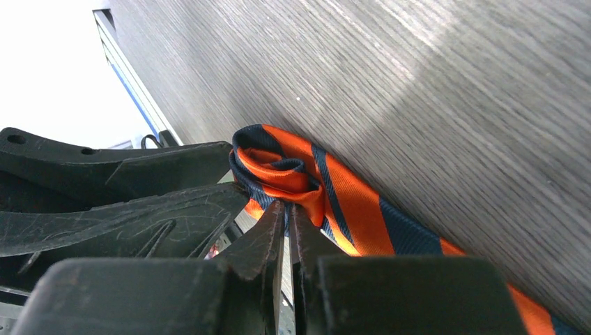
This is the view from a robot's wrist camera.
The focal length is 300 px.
Depth to pixel x=167, y=170, please.
A) 16.7 centimetres B) 27.0 centimetres

A

How far back from the lens is pixel x=569, y=120?
A) 1.4 centimetres B) 6.6 centimetres C) 3.9 centimetres D) 2.3 centimetres

B

Depth of pixel x=314, y=99 from the viewer?
A) 7.4 centimetres B) 22.4 centimetres C) 12.9 centimetres D) 38.8 centimetres

C

So how far away from us is pixel x=381, y=183 in this picture?
A) 11.8 centimetres B) 93.2 centimetres C) 46.8 centimetres D) 23.5 centimetres

A

Give me the direct distance from pixel x=36, y=83 to pixel x=167, y=170.
A) 19.7 centimetres B) 89.5 centimetres C) 190.6 centimetres D) 42.0 centimetres

D

